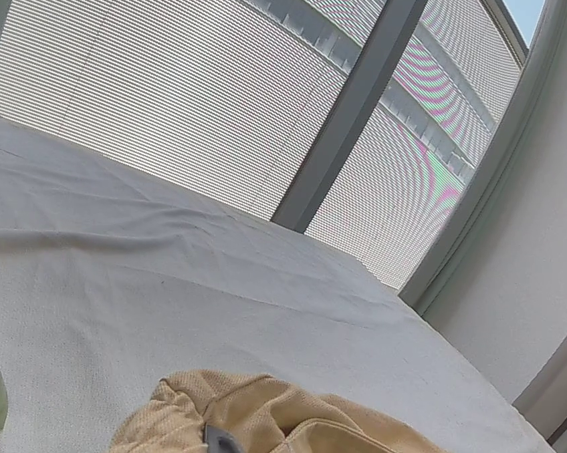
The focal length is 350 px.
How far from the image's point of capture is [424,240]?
208.1 centimetres

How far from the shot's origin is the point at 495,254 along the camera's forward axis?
1902 millimetres

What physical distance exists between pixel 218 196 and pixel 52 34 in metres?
0.852

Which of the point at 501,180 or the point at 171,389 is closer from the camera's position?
the point at 171,389

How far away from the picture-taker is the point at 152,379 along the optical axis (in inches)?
11.29

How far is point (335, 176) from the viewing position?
4.979ft

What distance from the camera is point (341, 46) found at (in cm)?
142.5

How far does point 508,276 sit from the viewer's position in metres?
1.825

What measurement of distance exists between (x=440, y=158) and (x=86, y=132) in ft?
5.614

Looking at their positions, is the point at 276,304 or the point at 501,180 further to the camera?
the point at 501,180

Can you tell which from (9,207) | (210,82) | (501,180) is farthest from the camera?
(501,180)

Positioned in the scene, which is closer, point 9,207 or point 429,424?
point 9,207

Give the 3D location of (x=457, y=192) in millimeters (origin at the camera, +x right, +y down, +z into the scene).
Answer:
(1052, -211, 2070)

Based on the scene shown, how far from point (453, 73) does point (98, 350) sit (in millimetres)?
1975

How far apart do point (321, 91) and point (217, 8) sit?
22.06 inches

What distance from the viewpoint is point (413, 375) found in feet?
2.277

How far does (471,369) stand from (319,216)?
86.1 centimetres

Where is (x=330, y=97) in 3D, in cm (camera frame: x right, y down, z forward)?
(21.8, -55.6, 149.9)

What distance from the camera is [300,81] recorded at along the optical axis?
138.2cm

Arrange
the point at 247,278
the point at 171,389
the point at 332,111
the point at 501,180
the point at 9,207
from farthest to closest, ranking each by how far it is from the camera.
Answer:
the point at 501,180 > the point at 332,111 > the point at 247,278 > the point at 9,207 > the point at 171,389

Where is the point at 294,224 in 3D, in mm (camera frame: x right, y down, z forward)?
(48, -8, 1521)

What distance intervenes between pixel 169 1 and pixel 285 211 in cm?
95.9

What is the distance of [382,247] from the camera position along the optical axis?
1905 mm
